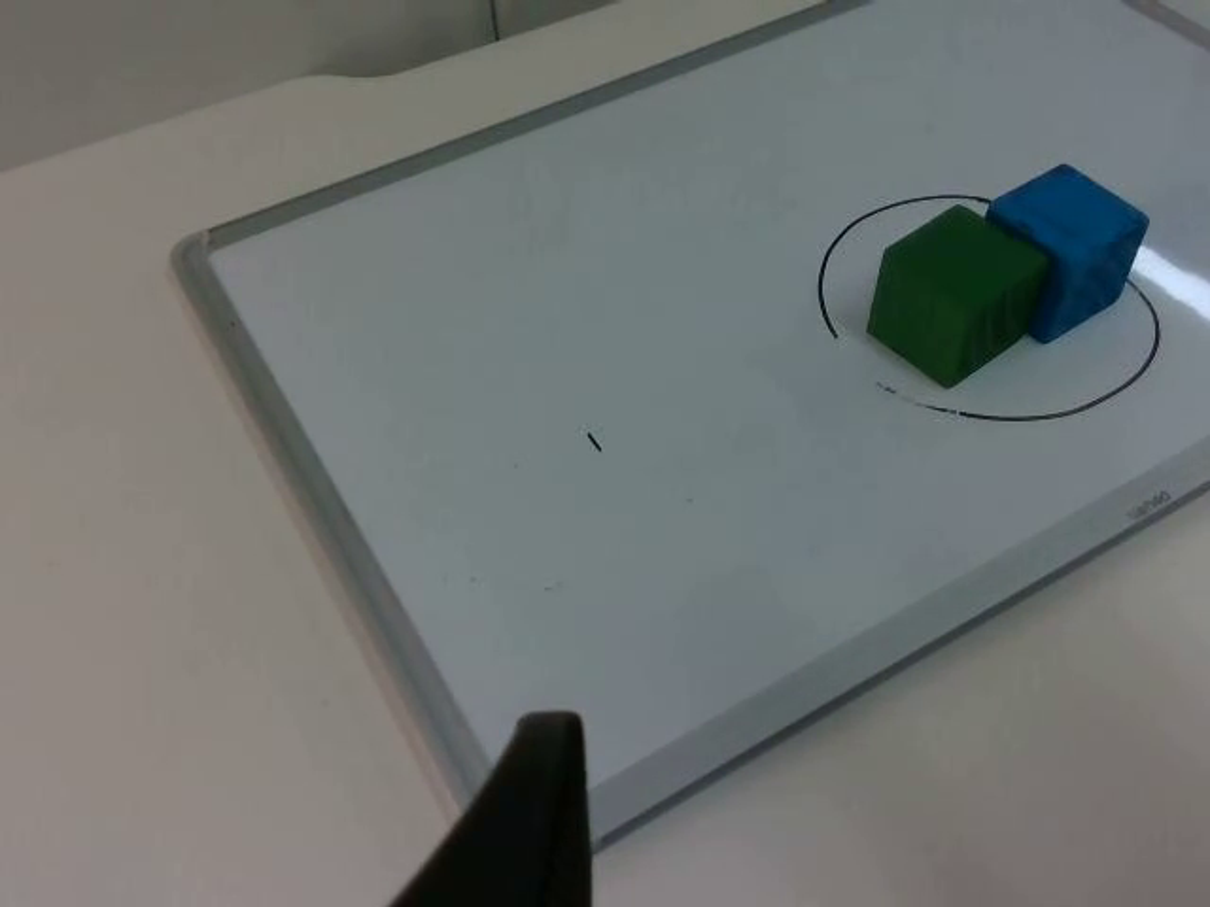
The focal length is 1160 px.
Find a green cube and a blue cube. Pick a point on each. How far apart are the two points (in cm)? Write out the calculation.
Green cube: pixel (959, 282), depth ≈ 48.5 cm
Blue cube: pixel (1089, 231), depth ≈ 50.0 cm
Difference across the image ≈ 6.4 cm
Depth difference = 50.0 - 48.5 = 1.5 cm
Total distance = √(difference across the image² + depth difference²) = √(6.4² + 1.5²) = 6.6 cm
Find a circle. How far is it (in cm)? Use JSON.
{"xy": [1093, 363], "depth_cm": 52.0}
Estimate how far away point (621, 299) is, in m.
0.564
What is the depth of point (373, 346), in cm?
55.2
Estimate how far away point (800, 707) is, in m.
0.420
